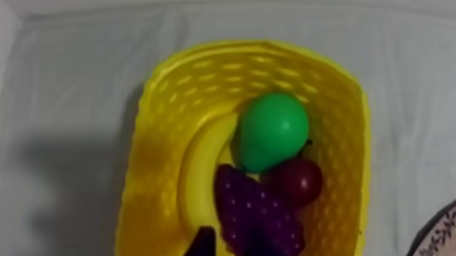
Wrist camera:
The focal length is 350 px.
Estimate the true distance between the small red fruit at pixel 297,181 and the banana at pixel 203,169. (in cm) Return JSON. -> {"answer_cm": 9.0}
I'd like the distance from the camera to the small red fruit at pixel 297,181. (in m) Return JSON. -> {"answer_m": 0.312}
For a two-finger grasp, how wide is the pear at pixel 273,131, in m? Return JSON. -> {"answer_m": 0.083}
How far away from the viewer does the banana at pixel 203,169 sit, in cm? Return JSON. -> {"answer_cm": 33.1}
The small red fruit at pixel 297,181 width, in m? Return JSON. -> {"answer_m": 0.047}
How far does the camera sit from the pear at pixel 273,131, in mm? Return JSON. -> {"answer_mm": 311}
